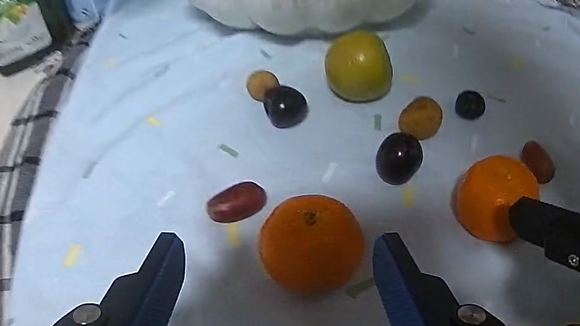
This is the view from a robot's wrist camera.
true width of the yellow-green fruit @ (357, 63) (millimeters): 44
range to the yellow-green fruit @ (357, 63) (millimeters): 241
